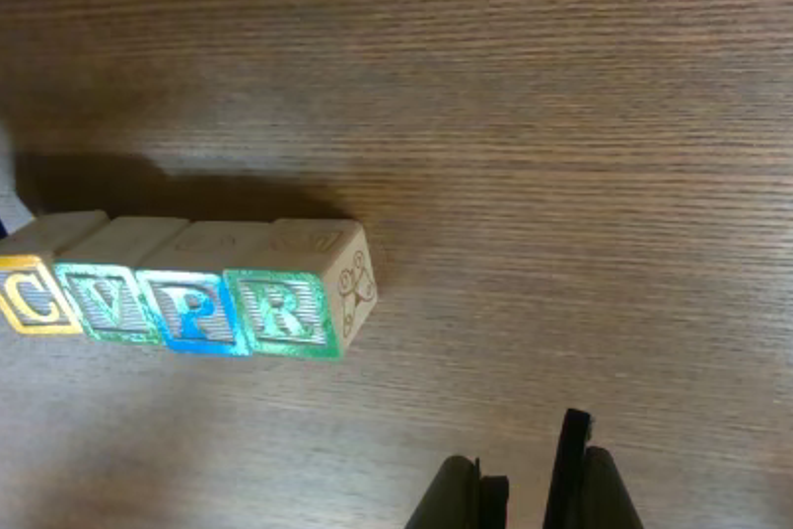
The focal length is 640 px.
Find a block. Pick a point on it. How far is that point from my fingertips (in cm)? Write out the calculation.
Where the fingertips would meet: pixel (482, 491), depth ≈ 9.5 cm
Block: pixel (12, 267), depth ≈ 19.7 cm
Ahead = object depth − fingertip depth = 19.7 − 9.5 = 10.2 cm
Right of the fingertips ≈ -14.6 cm
Down from the fingertips ≈ -3.1 cm
Distance = √(ahead² + right² + down²) = √(10.2² + (-14.6)² + (-3.1)²) = 18.1 cm
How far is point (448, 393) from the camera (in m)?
0.226
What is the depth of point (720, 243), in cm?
17.4
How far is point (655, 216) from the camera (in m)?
0.174
